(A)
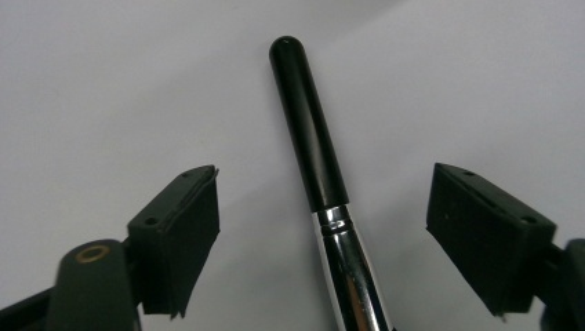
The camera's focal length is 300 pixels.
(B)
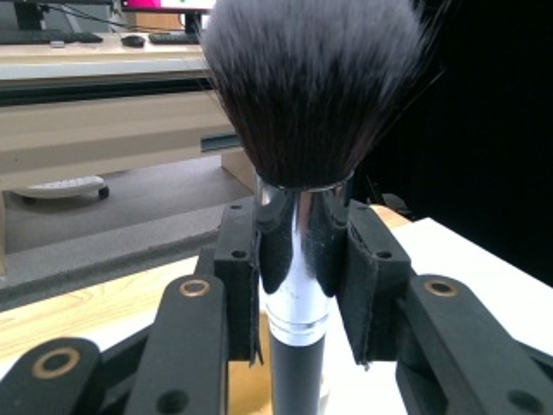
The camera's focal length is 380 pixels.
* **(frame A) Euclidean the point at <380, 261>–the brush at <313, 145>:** 0.059 metres
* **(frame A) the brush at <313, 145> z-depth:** 0.125 metres
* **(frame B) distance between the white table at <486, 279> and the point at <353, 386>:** 0.258 metres
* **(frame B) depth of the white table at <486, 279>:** 0.490 metres
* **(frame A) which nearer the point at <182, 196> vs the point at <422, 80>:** The point at <182, 196>
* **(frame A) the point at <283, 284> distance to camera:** 0.132 metres
